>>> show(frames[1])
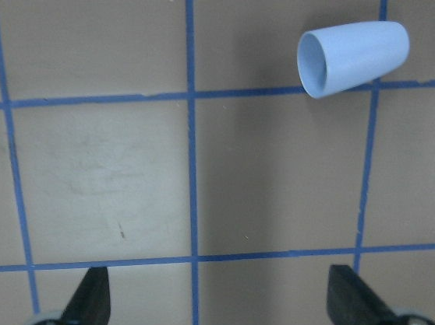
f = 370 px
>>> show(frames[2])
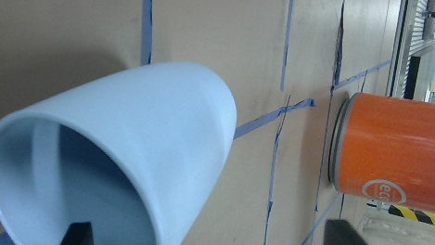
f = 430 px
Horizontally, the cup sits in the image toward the left.
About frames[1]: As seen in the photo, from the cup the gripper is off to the left.
